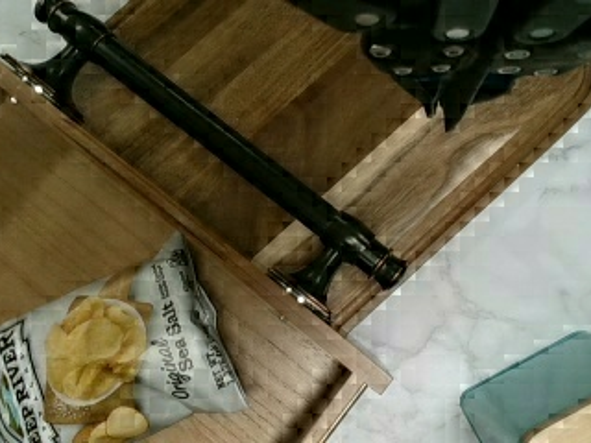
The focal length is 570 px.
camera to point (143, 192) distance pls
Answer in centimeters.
34.8

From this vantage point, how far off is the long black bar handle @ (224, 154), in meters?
0.379

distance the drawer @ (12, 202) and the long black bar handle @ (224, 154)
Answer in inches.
7.2

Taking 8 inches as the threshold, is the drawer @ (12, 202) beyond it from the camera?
Yes

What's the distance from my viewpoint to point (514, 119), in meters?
0.430

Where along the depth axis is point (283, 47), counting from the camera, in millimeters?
461

